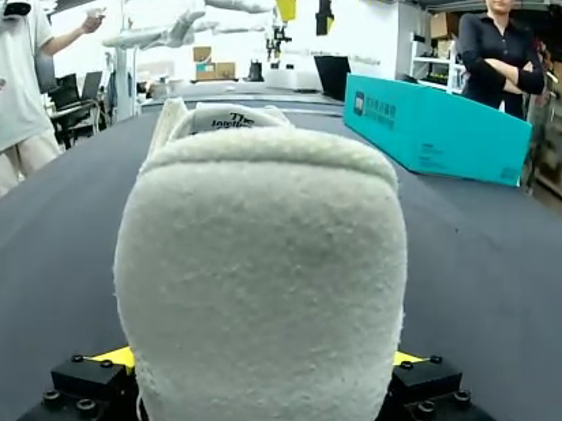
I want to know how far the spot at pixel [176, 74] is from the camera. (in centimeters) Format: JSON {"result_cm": 378.6}
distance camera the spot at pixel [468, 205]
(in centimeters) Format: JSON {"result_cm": 33.6}
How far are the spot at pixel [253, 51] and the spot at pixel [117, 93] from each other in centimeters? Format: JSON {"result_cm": 256.3}
